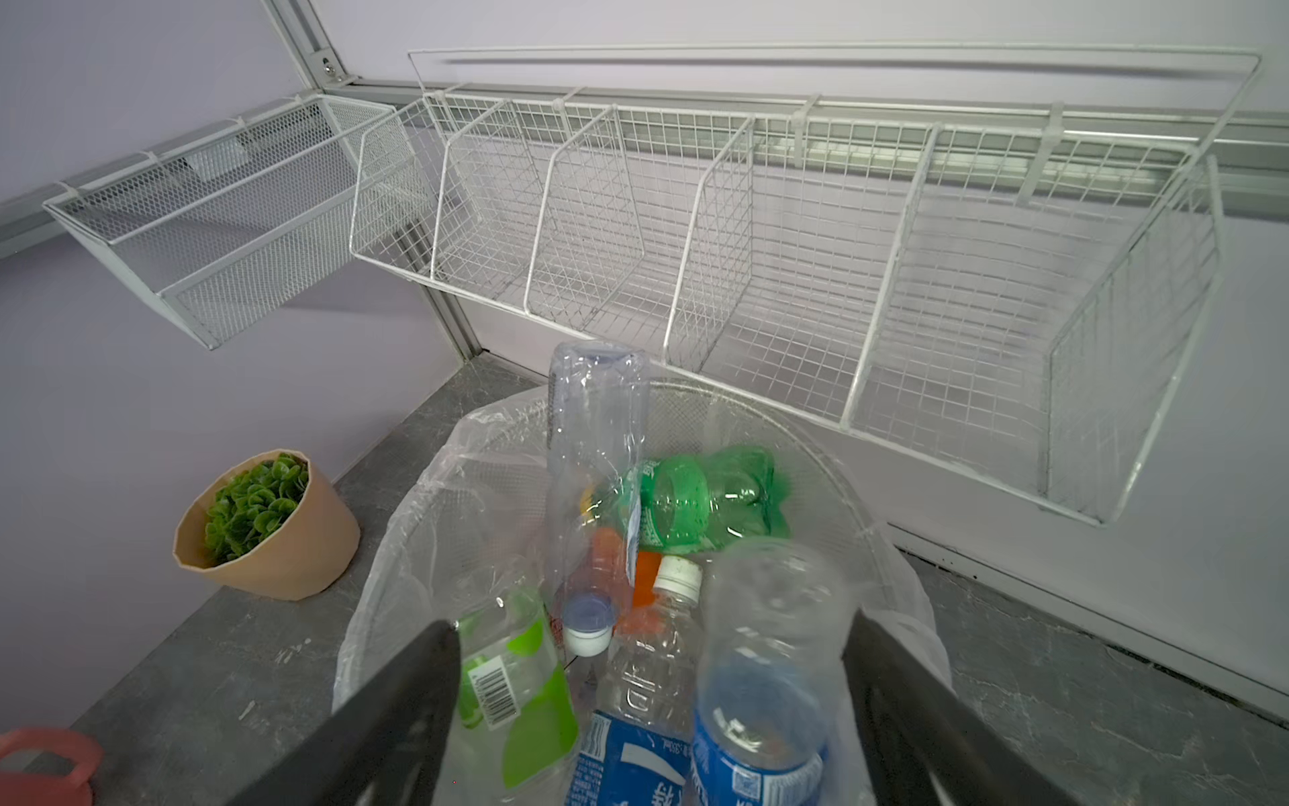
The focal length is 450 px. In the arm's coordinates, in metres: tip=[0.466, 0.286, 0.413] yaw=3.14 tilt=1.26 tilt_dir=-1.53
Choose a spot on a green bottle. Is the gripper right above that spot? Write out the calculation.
Green bottle: pixel (703, 496)
Spot straight below the gripper: (696, 785)
Error right in the picture ≈ 0.019 m
Error up in the picture ≈ 0.125 m
Picture right, in the arm's axes = (cos(yaw), sin(yaw)) = (cos(3.14), sin(3.14)) = (-1.000, 0.002)
Picture up, in the arm's axes = (-sin(yaw), cos(yaw)) = (-0.002, -1.000)
Move = error right × picture right + error up × picture up = 0.019 × (-1.000, 0.002) + 0.125 × (-0.002, -1.000) = (-0.019, -0.125) m
Target = tip + move = (0.466, 0.286) + (-0.019, -0.125) = (0.447, 0.161) m
Length of the move = √((-0.019)² + (-0.125)²) = 0.126 m
Lined up (within 0.02 m)? 0.126 ≥ 0.02, so no
